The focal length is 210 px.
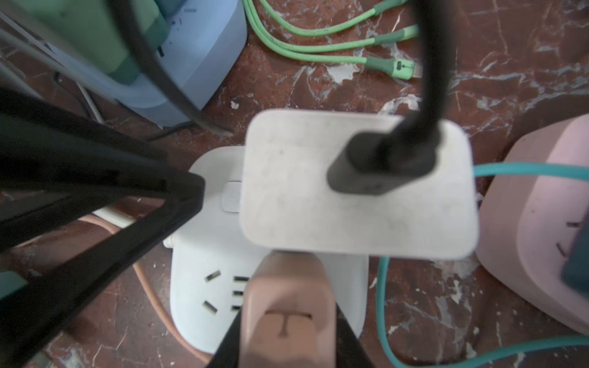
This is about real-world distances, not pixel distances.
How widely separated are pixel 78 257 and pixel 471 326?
19.4cm

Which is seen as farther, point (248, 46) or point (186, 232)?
point (248, 46)

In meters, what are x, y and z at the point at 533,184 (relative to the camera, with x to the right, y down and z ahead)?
(0.126, 0.000, 0.106)

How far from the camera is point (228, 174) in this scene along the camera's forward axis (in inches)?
4.24

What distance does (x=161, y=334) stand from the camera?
0.13 m

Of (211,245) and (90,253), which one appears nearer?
(90,253)

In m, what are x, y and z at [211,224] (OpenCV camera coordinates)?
(-0.038, 0.019, 0.105)

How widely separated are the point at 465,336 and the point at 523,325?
3.5cm

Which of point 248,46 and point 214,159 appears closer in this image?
point 214,159

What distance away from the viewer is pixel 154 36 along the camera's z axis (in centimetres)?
11.1

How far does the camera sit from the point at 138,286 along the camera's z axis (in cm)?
13.3

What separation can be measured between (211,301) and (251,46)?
155mm

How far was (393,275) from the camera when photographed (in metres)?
0.13

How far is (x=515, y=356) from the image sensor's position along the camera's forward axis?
0.12m

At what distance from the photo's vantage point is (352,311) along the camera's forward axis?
4.17 inches

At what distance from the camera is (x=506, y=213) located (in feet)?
0.37

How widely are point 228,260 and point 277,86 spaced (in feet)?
0.36
